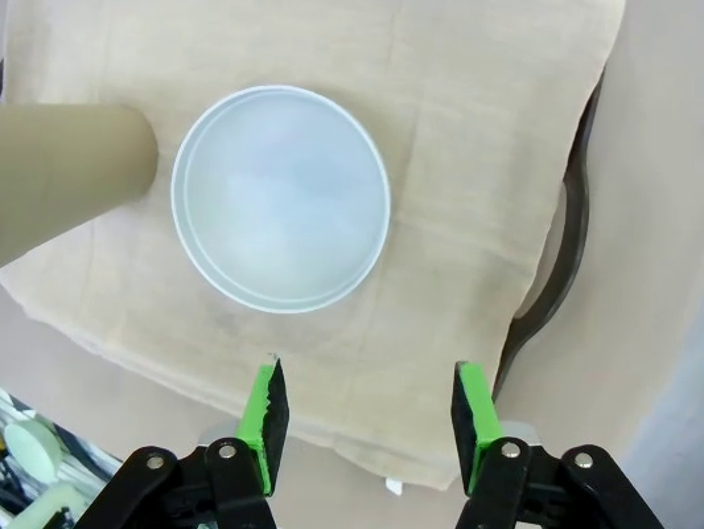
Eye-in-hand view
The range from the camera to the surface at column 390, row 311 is 12 inches.
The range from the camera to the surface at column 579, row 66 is 9 inches.
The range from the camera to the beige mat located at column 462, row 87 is 10 inches.
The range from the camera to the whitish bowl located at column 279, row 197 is 11 inches.
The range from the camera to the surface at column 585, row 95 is 9 inches.
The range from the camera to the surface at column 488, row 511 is 3 inches.
